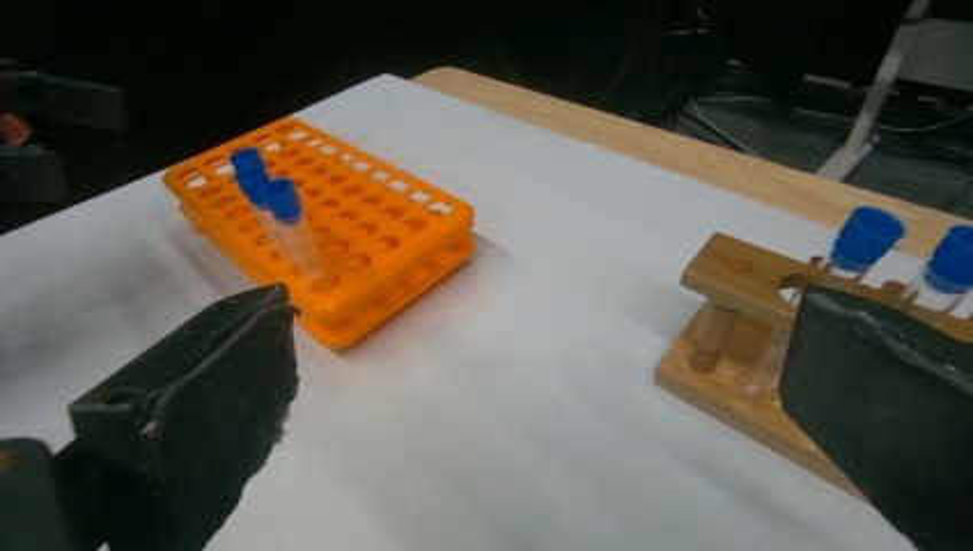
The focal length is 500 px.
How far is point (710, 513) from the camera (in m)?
0.221
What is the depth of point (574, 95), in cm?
162.9
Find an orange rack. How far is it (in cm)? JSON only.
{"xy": [391, 223], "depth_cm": 32.1}
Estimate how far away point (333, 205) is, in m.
0.349
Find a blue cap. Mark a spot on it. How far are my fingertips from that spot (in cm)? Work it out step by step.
Where the fingertips would meet: pixel (525, 304), depth ~ 11.2 cm
Blue cap: pixel (873, 230), depth ~ 16.6 cm
Ahead = object depth - fingertip depth = 16.6 - 11.2 = 5.4 cm
Right of the fingertips ~ 12.1 cm
Down from the fingertips ~ -2.1 cm
Distance = sqrt(ahead**2 + right**2 + down**2) = sqrt(5.4**2 + 12.1**2 + (-2.1)**2) = 13.4 cm
